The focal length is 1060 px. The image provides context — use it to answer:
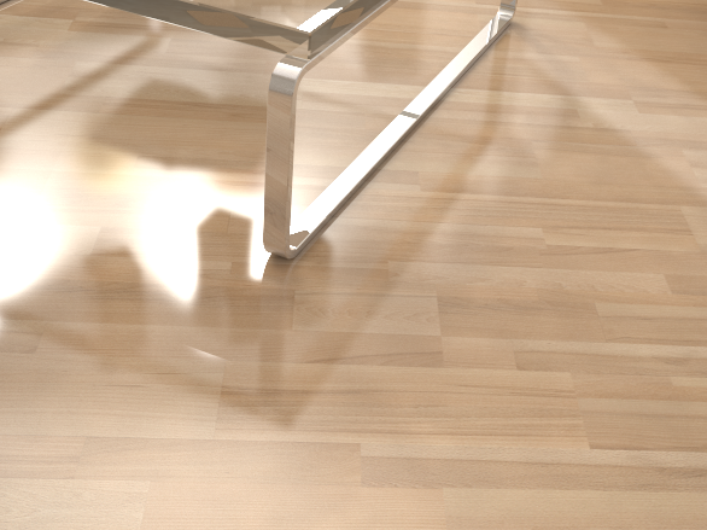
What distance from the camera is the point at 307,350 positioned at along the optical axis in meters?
0.99

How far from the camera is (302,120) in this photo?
1.35 m

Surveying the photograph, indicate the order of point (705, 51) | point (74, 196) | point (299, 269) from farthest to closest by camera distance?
point (705, 51) > point (74, 196) > point (299, 269)

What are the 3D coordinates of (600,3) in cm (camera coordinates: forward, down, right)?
(178, -45, 43)

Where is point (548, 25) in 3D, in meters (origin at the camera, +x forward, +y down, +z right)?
(1.68, -0.39, 0.32)

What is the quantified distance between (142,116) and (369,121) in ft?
0.93

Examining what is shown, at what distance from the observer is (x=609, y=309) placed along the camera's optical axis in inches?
42.2

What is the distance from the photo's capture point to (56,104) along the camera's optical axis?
4.40 ft

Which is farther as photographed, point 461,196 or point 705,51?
point 705,51

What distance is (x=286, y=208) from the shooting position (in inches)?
41.4

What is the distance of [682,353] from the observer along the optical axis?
102 centimetres

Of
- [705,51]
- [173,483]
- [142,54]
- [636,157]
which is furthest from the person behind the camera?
[705,51]

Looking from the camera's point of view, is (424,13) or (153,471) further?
(424,13)

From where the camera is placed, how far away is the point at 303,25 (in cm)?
98

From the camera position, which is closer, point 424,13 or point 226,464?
point 226,464

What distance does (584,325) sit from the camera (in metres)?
1.05

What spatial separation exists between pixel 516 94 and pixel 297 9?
528 mm

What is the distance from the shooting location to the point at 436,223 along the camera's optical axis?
118cm

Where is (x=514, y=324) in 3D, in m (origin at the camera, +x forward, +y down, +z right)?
(1.04, 0.06, 0.16)

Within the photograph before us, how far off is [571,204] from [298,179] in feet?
1.05

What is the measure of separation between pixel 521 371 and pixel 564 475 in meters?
0.13

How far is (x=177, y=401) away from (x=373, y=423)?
17 centimetres

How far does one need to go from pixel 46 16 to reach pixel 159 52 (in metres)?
0.20
